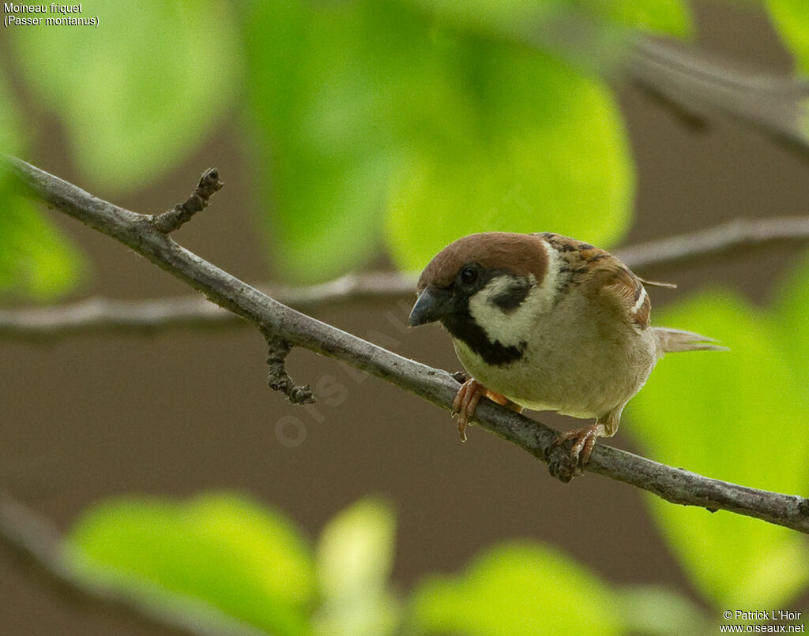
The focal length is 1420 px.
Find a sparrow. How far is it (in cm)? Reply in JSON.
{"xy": [546, 329], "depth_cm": 35.0}
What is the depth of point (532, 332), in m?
0.347
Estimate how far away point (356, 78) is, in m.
0.244
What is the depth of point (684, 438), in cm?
29.1
